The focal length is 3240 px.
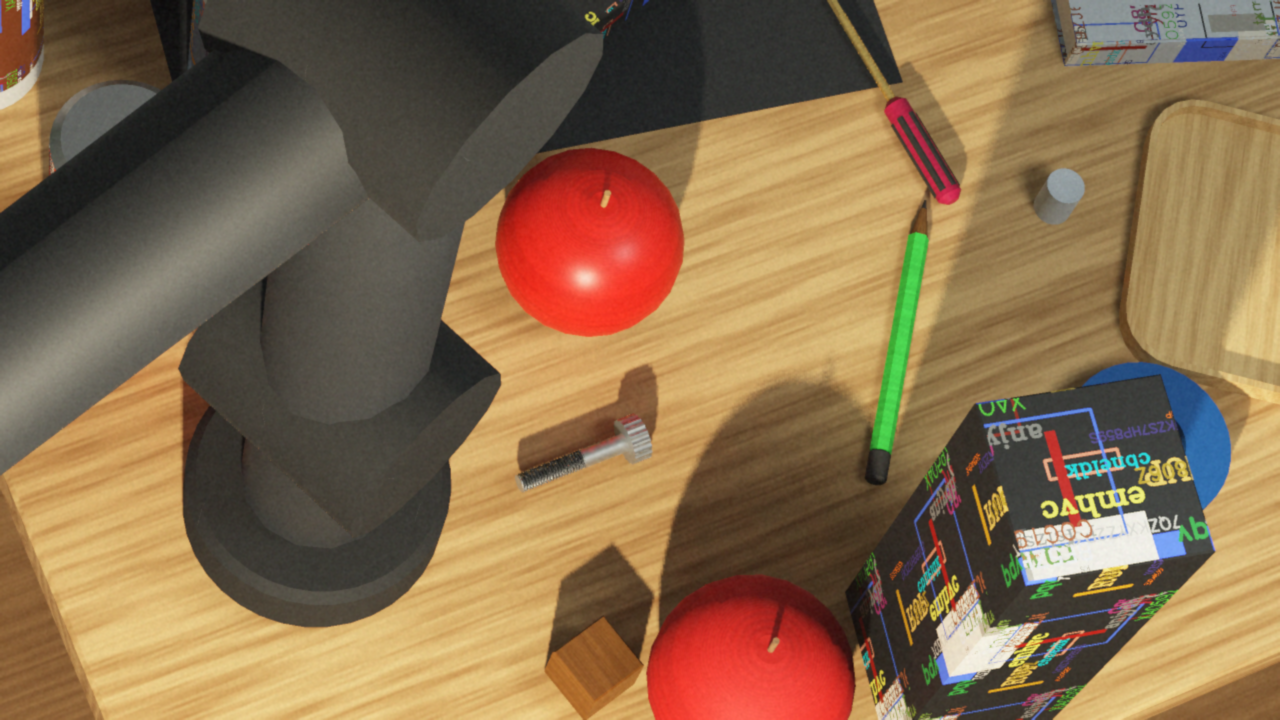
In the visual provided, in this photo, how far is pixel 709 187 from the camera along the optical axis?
4.466ft

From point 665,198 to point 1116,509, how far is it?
262mm

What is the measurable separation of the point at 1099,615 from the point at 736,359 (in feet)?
0.770

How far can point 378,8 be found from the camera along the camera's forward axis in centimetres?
88.4

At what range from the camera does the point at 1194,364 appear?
136.3 centimetres

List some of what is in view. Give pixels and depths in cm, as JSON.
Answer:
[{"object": "screwdriver", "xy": [908, 126], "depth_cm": 137.5}, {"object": "box", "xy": [1029, 554], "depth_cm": 109.8}]

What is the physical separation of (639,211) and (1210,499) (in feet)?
0.867

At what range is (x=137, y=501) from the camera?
1.264 meters

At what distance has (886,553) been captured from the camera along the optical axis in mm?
1238

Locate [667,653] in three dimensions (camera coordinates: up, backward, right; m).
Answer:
(-0.110, -1.218, 0.010)

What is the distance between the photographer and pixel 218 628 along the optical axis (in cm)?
125.0

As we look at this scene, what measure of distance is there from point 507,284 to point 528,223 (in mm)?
32

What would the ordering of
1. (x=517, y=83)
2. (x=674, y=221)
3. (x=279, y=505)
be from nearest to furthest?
(x=517, y=83), (x=279, y=505), (x=674, y=221)

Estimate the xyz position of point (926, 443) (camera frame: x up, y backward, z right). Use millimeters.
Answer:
(-34, -1331, 118)

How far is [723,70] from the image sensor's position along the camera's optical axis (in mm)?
1384

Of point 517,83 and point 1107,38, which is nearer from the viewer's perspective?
point 517,83

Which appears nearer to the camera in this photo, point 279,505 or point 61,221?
point 61,221

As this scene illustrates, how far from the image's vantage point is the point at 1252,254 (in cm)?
138.9
